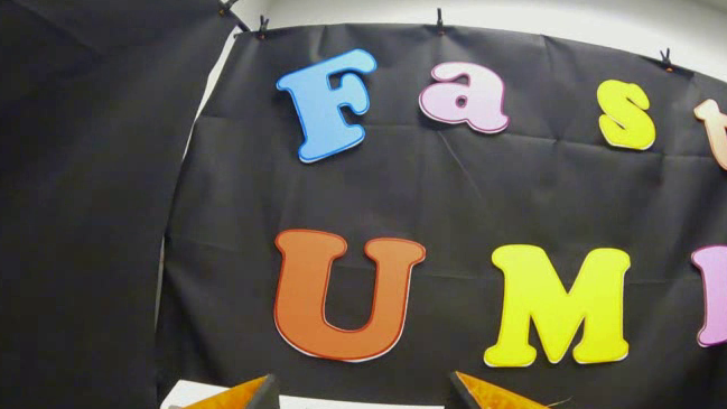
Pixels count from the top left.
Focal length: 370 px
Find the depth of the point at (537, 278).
About 67.2 cm.

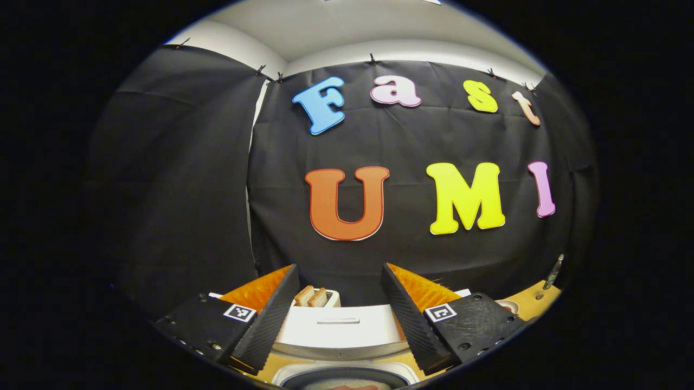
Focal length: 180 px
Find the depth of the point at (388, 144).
About 63.1 cm.

